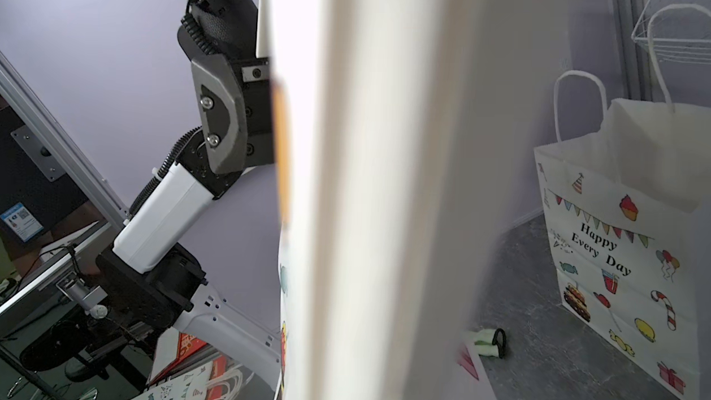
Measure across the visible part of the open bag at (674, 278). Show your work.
Actual size ~ 30.8 cm
Edges: (665, 387), (691, 104)
Apparent size = sqrt((691 - 665)**2 + (387 - 104)**2) = 284 px
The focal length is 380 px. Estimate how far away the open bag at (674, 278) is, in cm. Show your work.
Distance = focal length * actual size / apparent size = 380 * 30.8 / 284 = 41.2 cm
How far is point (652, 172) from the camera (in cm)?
48.5
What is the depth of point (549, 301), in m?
0.635
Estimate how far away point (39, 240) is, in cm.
84.5
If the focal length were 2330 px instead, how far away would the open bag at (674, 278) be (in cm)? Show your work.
Distance = focal length * actual size / apparent size = 2330 * 30.8 / 284 = 252.7 cm
